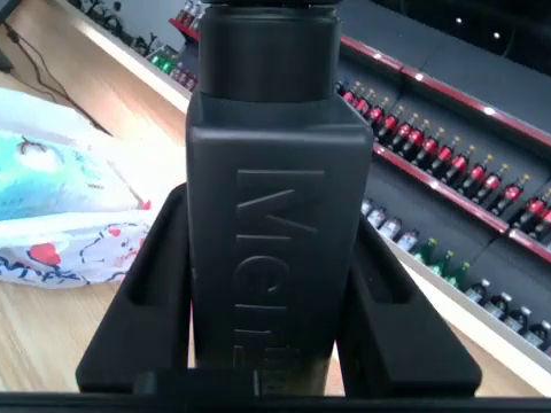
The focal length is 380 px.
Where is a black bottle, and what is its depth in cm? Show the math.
Location: (272, 236)
Opposite edges: (187, 195), (360, 203)
Span in pixels = sqrt((360 - 187)^2 + (203 - 195)^2) = 173 px
True span ≈ 3.4 cm
Distance from the camera = focal length * true span / span in pixels = 380 * 3.4 / 173 = 7.5 cm
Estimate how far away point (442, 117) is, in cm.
190.1
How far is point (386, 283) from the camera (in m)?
0.088
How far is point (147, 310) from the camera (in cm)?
7.7
